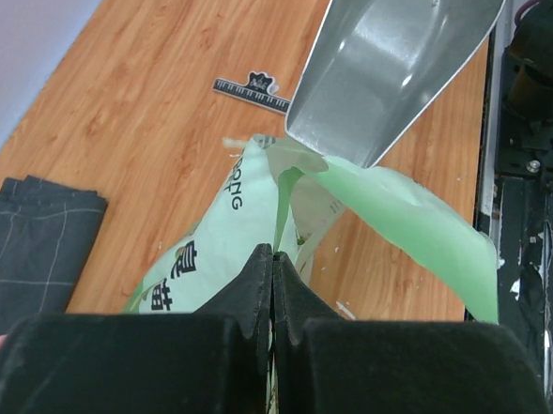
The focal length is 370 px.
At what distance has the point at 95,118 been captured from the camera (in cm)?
58.3

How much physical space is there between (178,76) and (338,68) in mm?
443

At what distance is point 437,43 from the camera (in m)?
0.211

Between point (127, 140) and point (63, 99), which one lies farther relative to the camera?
point (63, 99)

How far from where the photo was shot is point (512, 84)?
18.21 inches

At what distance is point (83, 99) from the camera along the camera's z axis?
60.9 centimetres

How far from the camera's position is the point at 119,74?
62.0 cm

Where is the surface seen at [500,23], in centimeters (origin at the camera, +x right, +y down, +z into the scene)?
(31.7, -25.8, 51.5)

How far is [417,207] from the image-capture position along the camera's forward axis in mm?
169

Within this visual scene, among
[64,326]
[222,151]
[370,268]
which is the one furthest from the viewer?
[222,151]

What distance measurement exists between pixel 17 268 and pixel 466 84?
0.621 metres

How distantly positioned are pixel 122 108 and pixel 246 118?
213mm

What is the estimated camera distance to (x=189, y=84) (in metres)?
0.577

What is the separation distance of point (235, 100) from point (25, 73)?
0.394 m

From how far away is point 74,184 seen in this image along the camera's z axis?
0.529 m

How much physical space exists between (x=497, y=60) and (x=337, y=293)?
0.381m

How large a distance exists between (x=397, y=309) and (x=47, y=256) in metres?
0.420

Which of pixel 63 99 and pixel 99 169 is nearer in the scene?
pixel 99 169

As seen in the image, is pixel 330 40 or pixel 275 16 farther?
pixel 275 16

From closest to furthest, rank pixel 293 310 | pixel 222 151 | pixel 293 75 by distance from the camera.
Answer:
pixel 293 310 → pixel 222 151 → pixel 293 75

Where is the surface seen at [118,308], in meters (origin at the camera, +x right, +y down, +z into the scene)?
(-0.187, 0.121, 0.431)

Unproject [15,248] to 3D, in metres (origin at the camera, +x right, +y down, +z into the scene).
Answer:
(-0.337, 0.053, 0.466)

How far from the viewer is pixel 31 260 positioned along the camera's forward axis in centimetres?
45.2
